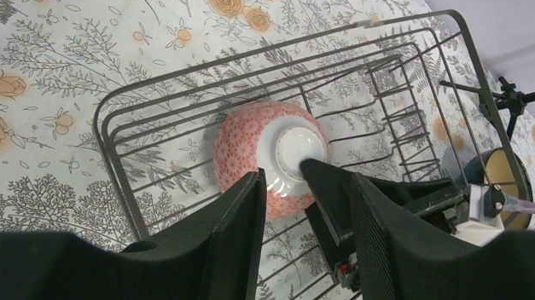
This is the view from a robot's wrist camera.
Swinging the camera to the right, is the dish rack located at x=377, y=59 lost from view earlier or later than the middle of the current shot?
later
Which way should the dish rack located at x=377, y=59 slide to reach the nearer side edge of the photo, left or right?
right
